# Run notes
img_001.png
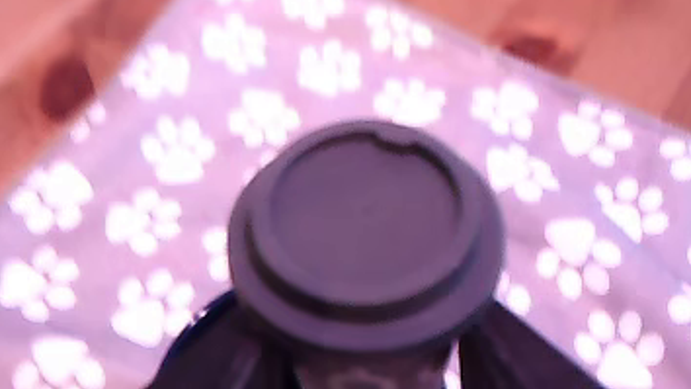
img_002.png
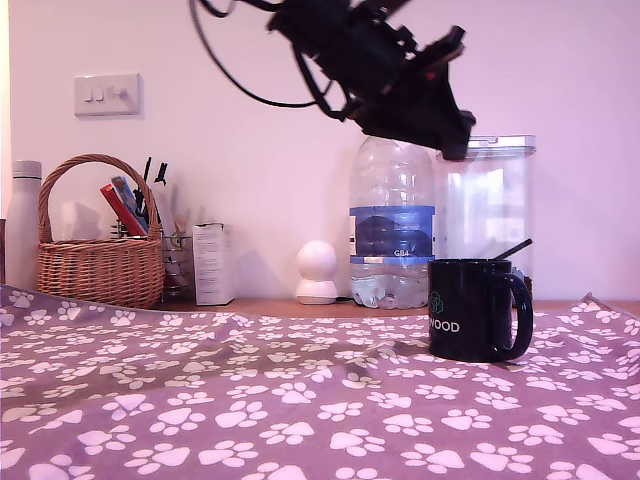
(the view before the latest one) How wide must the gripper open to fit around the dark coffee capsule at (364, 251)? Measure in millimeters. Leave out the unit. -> 30
